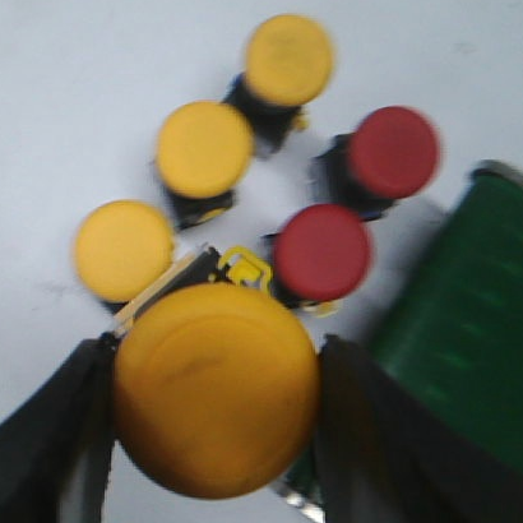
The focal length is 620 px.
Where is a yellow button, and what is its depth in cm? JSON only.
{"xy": [217, 379], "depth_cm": 11.4}
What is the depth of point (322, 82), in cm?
25.2
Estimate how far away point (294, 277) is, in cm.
23.9
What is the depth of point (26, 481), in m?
0.071
